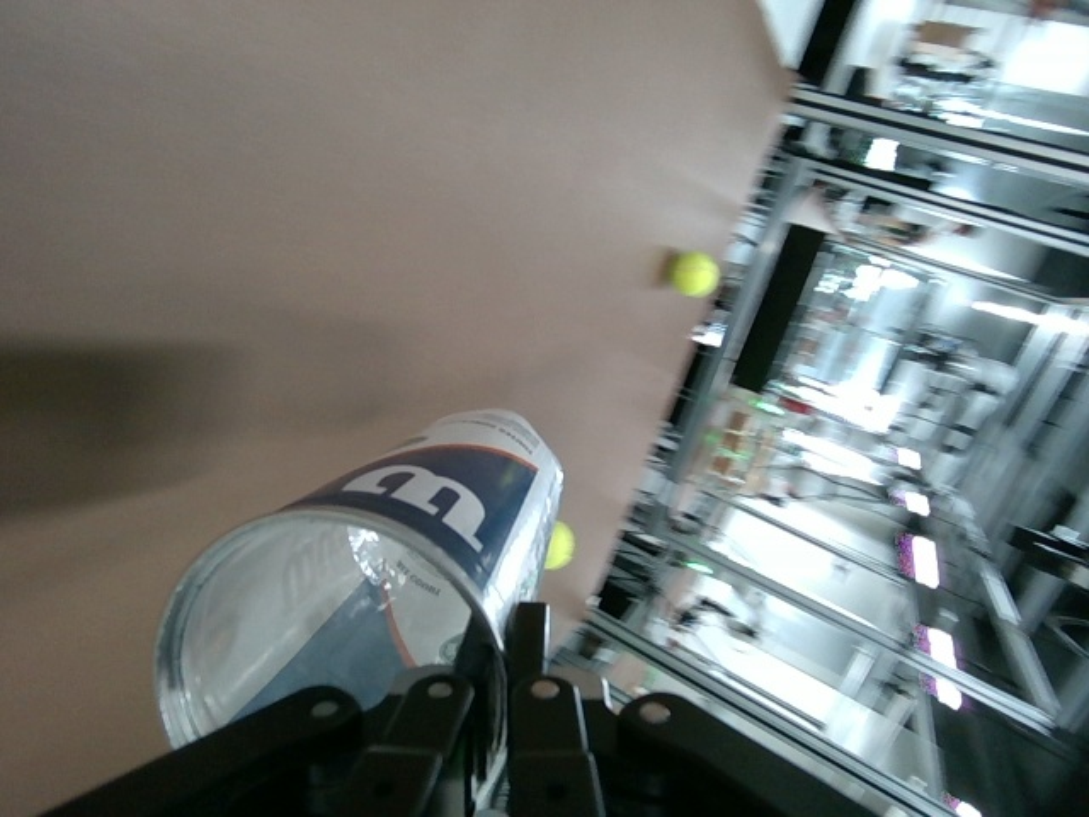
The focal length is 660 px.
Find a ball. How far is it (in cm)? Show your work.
Pixel: (693, 273)
Edges: (671, 274), (718, 274)
Span in the image = 718 − 671 = 47 px
Real span ≈ 7.1 cm
Distance from the camera = focal length × real span / span in the image = 660 × 7.1 / 47 = 99.7 cm
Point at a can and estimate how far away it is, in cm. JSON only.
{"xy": [358, 586], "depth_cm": 18.9}
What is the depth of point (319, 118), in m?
0.332
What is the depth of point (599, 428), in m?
1.021
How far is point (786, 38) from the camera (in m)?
1.058
